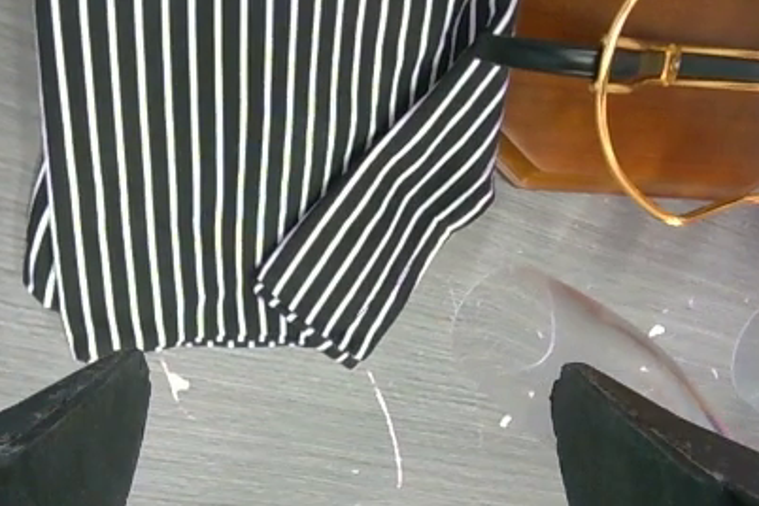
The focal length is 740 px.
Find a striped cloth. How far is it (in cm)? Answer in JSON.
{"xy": [272, 108], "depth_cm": 30.0}
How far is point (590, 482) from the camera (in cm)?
12.6
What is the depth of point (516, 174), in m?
0.358
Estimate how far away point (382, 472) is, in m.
0.407
